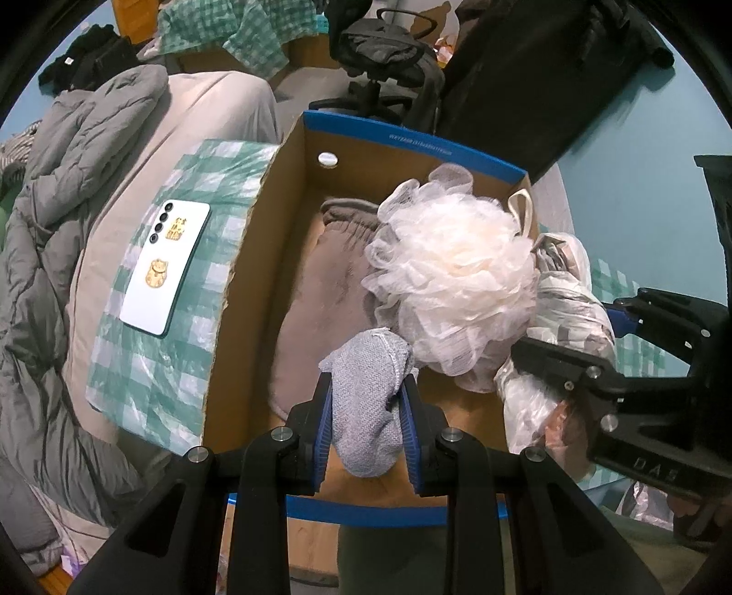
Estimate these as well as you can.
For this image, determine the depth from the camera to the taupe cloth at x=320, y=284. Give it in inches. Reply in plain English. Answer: Maybe 9.1 inches.
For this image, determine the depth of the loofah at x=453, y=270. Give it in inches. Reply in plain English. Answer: Maybe 7.0 inches.
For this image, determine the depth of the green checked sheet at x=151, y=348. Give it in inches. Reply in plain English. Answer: Maybe 9.0 inches.
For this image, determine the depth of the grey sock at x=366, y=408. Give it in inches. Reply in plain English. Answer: Maybe 3.7 inches.
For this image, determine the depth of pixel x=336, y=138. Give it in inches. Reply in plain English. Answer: Maybe 9.0 inches.
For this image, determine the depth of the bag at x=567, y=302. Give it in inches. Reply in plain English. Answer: Maybe 4.4 inches.
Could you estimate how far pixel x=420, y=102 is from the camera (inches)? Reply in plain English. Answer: Looks like 35.7 inches.
